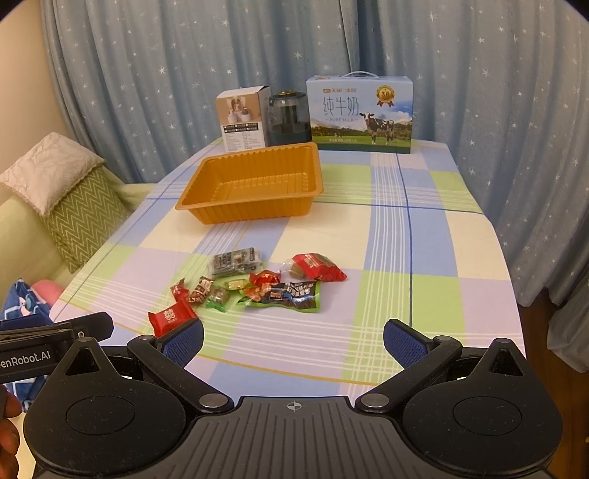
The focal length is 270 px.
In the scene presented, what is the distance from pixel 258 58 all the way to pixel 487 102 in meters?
0.784

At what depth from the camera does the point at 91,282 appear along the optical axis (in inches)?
17.67

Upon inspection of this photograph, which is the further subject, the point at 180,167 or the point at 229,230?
the point at 180,167

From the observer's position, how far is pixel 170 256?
0.476m

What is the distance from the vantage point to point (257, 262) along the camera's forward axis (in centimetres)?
41.0

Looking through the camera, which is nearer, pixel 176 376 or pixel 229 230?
pixel 176 376

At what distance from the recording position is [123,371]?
7.6 cm

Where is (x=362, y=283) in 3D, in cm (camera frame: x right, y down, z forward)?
(9.7, 4.1, 38.0)

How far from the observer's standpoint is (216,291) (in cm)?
38.1

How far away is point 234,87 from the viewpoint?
0.857 meters

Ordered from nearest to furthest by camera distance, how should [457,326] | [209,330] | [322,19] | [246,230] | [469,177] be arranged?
[457,326]
[209,330]
[246,230]
[322,19]
[469,177]

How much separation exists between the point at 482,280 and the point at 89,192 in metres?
1.427

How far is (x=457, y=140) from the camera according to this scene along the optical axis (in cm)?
76.9

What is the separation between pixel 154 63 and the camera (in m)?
0.811

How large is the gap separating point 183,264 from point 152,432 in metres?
0.446

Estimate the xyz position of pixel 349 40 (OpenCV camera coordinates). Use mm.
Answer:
(163, -631, 618)

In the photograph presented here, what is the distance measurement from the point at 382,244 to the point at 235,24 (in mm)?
889

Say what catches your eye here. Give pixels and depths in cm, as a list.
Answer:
- green-and-black pouch (285, 295): 35.8 cm
- orange tray (250, 214): 50.6 cm
- grey packet (236, 261): 41.4 cm
- red square packet (172, 318): 34.0 cm
